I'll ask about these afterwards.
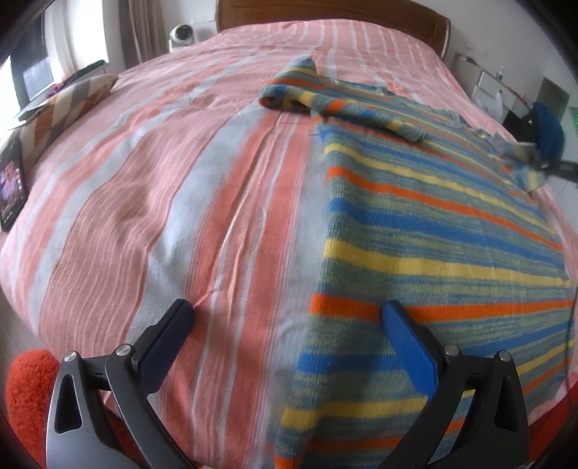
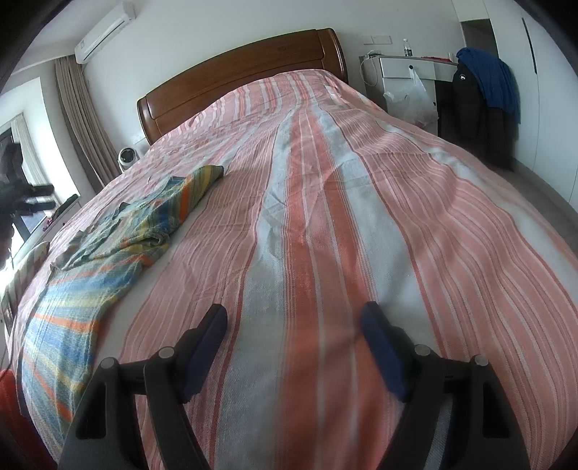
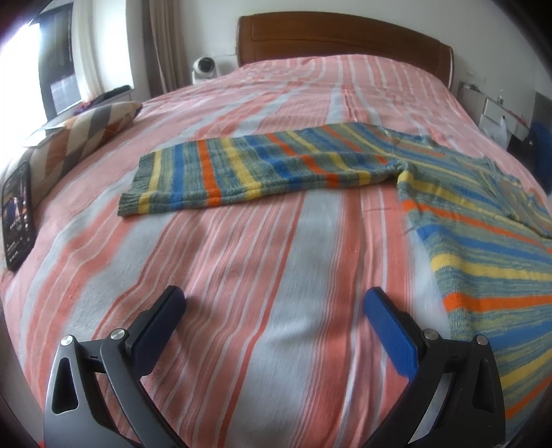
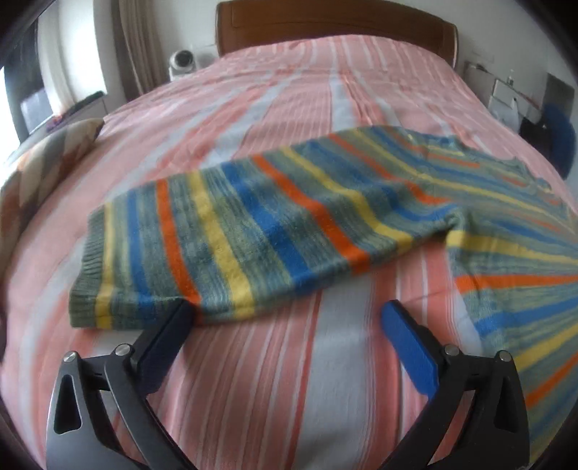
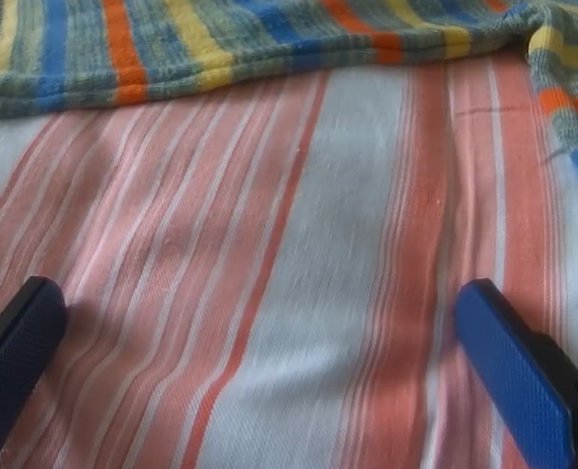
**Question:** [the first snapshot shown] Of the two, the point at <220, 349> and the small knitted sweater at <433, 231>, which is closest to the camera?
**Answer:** the point at <220, 349>

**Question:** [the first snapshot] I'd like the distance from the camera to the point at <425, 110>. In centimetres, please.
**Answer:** approximately 32.4 cm

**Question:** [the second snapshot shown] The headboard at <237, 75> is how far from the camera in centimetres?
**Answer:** approximately 123.2 cm

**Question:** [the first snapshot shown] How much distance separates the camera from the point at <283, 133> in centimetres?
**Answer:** approximately 20.0 cm

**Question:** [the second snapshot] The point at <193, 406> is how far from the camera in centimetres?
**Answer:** approximately 7.7 cm

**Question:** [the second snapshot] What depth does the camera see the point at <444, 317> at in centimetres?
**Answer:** approximately 7.7 cm

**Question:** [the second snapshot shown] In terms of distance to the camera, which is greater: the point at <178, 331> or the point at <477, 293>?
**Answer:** the point at <178, 331>

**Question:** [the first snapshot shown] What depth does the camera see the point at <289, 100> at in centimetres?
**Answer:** approximately 22.9 cm

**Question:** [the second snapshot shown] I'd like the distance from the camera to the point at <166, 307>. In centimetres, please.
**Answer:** approximately 12.7 cm

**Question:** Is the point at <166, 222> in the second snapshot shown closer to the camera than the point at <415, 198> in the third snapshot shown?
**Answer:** no

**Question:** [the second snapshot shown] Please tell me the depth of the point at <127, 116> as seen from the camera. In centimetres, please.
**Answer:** approximately 153.3 cm

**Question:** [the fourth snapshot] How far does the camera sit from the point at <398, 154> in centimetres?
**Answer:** approximately 18.1 cm

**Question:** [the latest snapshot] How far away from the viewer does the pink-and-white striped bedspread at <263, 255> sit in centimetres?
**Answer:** approximately 11.2 cm

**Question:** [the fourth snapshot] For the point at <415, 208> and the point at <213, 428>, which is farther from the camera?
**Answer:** the point at <415, 208>

